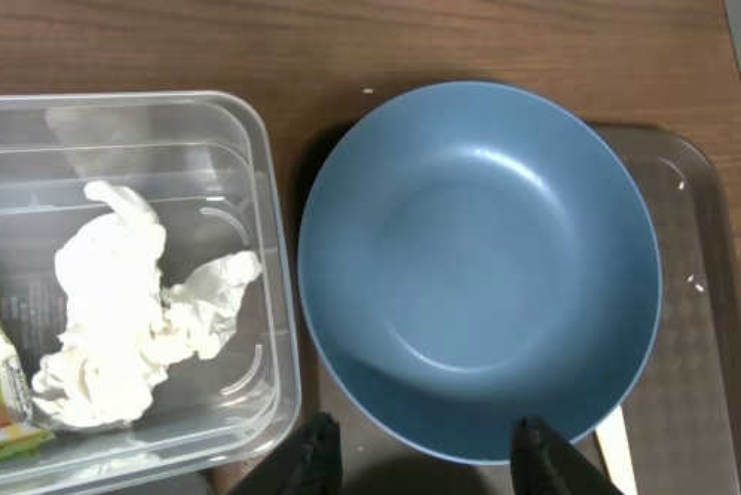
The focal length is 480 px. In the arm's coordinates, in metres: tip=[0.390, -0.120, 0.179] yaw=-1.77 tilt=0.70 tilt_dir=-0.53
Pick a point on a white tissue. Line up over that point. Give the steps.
White tissue: at (134, 332)
Spot straight below the gripper: (345, 396)
Error right in the picture ~ -0.092 m
Error up in the picture ~ 0.027 m
Picture right, in the arm's axes = (cos(yaw), sin(yaw)) = (cos(-1.77), sin(-1.77)) = (-0.198, -0.980)
Picture up, in the arm's axes = (-sin(yaw), cos(yaw)) = (0.980, -0.198)
Move = error right * picture right + error up * picture up = -0.092 * (-0.198, -0.980) + 0.027 * (0.980, -0.198) = (0.045, 0.085) m
Target = tip + move = (0.390, -0.120) + (0.045, 0.085) = (0.435, -0.035) m
Distance to move = sqrt(0.045**2 + 0.085**2) = 0.096 m
Lined up to begin with (within 0.02 m)? 0.096 >= 0.02, so no
